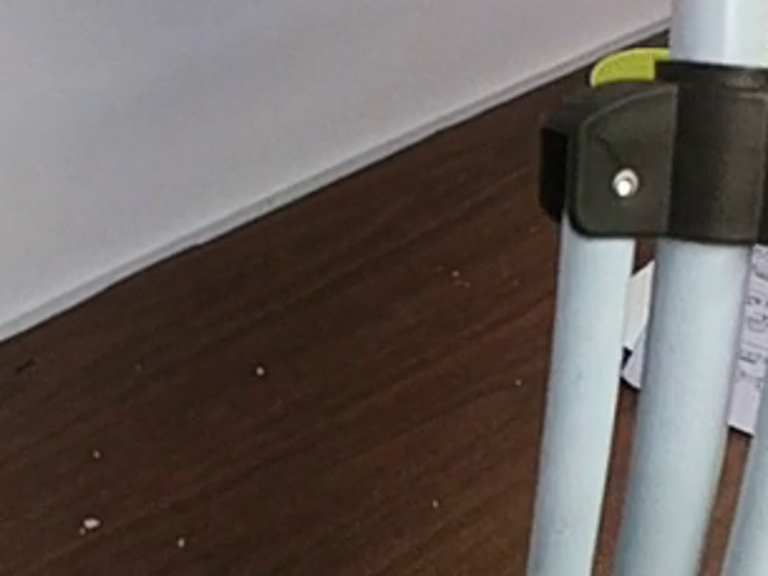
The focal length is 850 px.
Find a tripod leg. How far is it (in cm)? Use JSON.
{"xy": [590, 282], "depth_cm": 14.6}
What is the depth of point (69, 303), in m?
0.562
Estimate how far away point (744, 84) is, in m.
0.135
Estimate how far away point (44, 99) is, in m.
0.508
